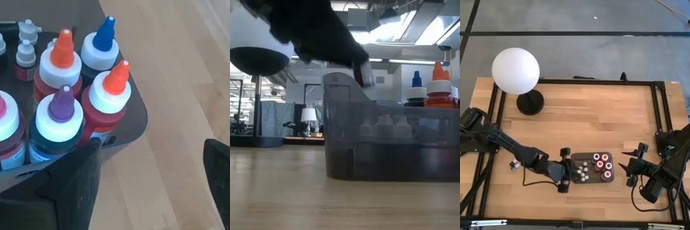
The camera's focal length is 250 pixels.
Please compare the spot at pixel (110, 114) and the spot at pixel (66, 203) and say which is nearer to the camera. Looks like the spot at pixel (66, 203).
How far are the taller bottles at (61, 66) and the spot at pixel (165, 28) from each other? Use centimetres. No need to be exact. Looks like 28 centimeters.
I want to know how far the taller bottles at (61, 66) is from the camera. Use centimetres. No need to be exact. 16 centimeters.
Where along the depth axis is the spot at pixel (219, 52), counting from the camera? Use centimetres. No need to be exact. It's about 40 centimeters away.
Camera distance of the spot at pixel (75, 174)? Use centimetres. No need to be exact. The camera is 7 centimeters from the spot at pixel (75, 174).
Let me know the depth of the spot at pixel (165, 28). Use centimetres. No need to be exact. Somewhere near 39 centimeters.
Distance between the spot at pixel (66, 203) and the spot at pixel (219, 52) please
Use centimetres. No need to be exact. Close to 41 centimeters.
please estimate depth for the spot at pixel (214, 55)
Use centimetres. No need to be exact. I'd say 40 centimeters.
